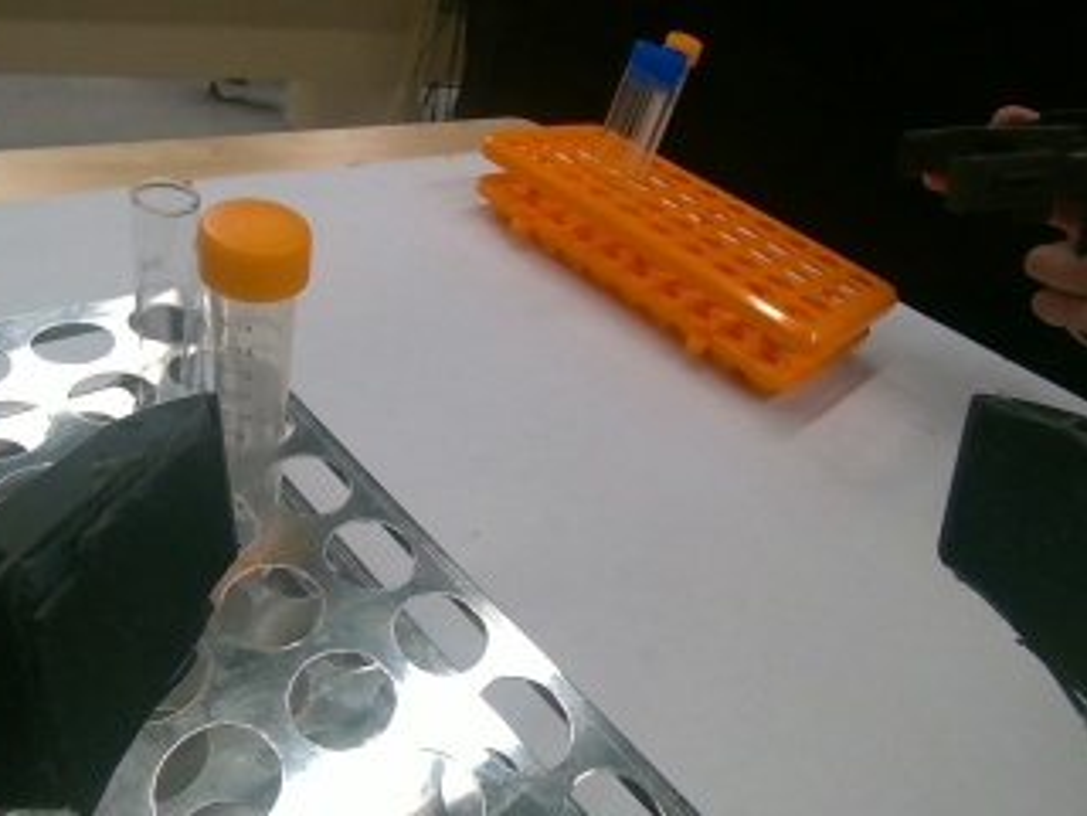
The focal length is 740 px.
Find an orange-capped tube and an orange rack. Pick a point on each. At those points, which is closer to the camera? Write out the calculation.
Orange-capped tube: at (256, 243), depth ≈ 13.8 cm
Orange rack: at (765, 304), depth ≈ 36.9 cm
Comparison: 13.8 < 36.9
Closer: orange-capped tube
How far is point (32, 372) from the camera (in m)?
0.17
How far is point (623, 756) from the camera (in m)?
0.14
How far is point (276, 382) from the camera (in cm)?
15.9
